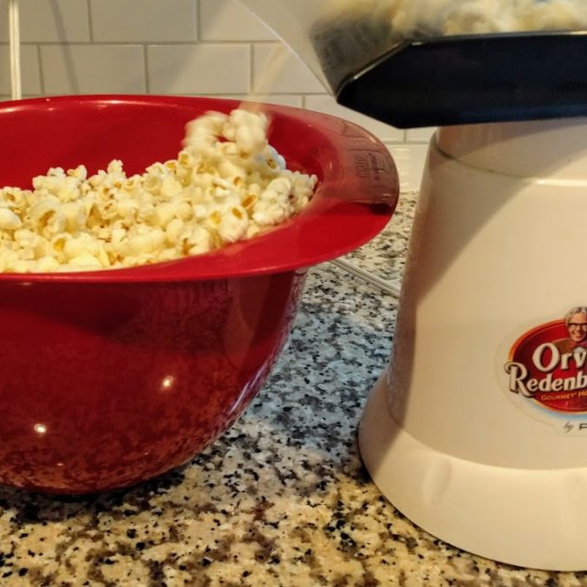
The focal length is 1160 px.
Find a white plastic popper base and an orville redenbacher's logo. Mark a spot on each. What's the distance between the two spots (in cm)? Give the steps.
White plastic popper base: pixel (514, 351), depth ≈ 60.7 cm
Orville redenbacher's logo: pixel (575, 362), depth ≈ 60.4 cm
Difference across the image ≈ 3.2 cm
Depth difference = 60.7 − 60.4 = 0.3 cm
Straight-line distance = √(difference across the image² + depth difference²) = √(3.2² + 0.3²) = 3.2 cm
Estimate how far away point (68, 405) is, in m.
0.577
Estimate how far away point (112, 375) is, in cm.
57.4
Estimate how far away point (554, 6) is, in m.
0.564
